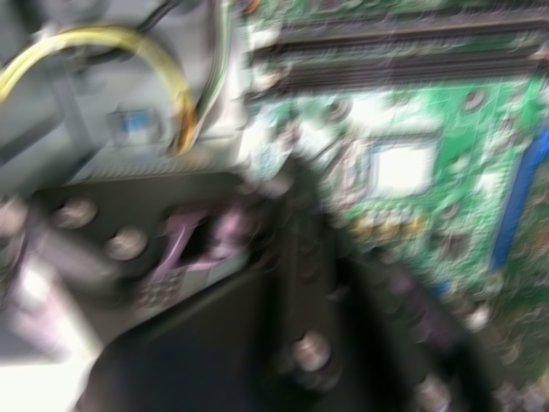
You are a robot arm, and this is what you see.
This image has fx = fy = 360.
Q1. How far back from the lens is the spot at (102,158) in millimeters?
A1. 207 millimetres

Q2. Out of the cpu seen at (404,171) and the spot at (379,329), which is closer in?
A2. The spot at (379,329)

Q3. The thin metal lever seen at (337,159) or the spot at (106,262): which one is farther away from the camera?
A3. The thin metal lever seen at (337,159)

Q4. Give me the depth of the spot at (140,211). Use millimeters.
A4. 83 millimetres

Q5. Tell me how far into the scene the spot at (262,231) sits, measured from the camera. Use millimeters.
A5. 114 millimetres

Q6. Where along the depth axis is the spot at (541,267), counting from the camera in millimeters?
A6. 207 millimetres

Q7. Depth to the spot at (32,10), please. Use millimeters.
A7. 180 millimetres

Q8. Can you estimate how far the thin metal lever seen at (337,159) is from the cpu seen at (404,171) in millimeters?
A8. 41 millimetres

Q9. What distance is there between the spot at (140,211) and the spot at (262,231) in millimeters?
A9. 42 millimetres

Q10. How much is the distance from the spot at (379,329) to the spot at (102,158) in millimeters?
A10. 186 millimetres

